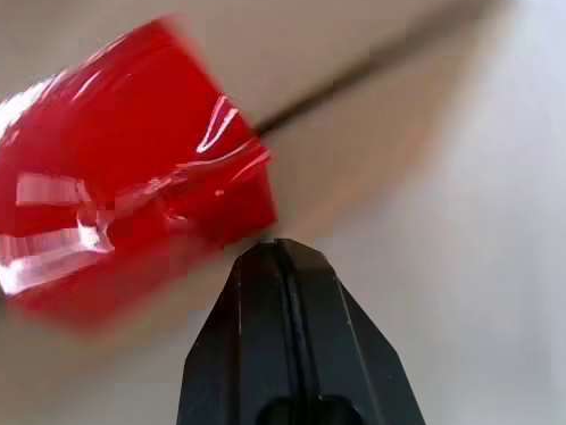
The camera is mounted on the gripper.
Question: How much distance lies between the tape @ column 111, row 214 and the spot at pixel column 65, row 264, point to point?
Answer: 1.1 cm

Question: What is the depth value of the tape @ column 111, row 214?
Answer: 7.0 cm

Question: For this image, determine the depth of the spot at pixel column 219, row 105.
Answer: 7.8 cm

